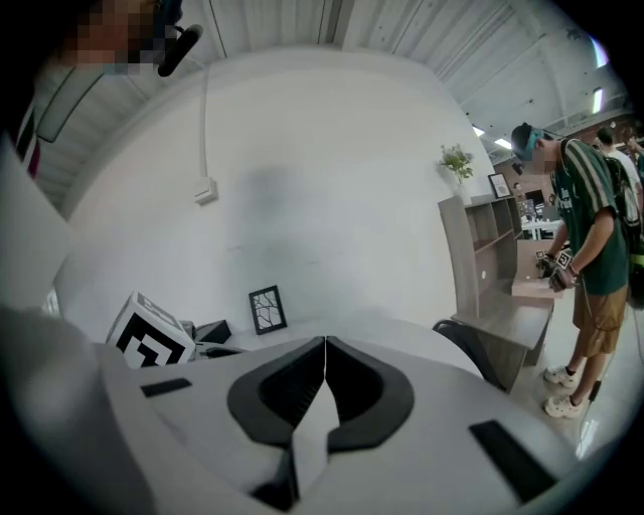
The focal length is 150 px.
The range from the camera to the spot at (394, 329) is 0.317 m.
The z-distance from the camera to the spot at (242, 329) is 0.520 m.
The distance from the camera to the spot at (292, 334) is 0.432 m.
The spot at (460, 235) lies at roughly 0.549 m from the camera.
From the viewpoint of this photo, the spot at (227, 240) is 0.513 m away.
